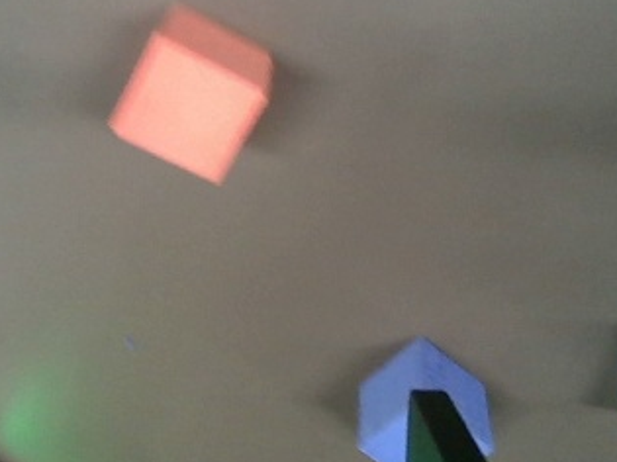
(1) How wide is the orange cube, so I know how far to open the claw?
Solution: 2.6 inches.
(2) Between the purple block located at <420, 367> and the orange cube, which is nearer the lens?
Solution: The orange cube.
